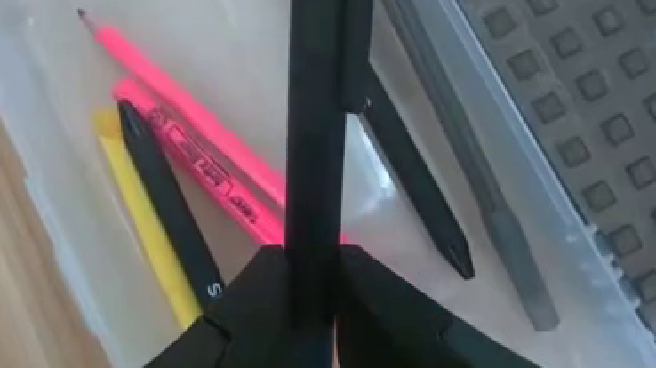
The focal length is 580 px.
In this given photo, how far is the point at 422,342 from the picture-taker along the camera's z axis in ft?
0.234

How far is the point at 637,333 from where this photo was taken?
172 mm

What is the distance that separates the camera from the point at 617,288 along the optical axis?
0.171 meters

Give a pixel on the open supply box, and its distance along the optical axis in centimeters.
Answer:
(20, 8), 19.1 centimeters

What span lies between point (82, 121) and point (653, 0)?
0.666 ft

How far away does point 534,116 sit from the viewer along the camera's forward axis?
0.208 m

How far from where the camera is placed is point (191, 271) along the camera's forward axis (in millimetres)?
177

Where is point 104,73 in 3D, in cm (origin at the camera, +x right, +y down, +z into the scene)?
(-7.8, -3.8, 19.1)

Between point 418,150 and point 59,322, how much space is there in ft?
0.440

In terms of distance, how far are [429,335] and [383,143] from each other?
0.124 metres

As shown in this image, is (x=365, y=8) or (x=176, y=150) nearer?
(x=365, y=8)

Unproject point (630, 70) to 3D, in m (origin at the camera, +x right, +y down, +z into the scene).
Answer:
(0.102, -0.039, 0.212)

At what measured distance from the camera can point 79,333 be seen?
0.614 feet

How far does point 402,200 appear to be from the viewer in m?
0.199

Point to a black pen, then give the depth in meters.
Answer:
(315,79), 0.093 meters

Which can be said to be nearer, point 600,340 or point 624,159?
point 600,340

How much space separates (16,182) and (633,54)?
0.715ft

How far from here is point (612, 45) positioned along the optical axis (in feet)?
0.699

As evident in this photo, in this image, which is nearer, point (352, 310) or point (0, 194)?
point (352, 310)
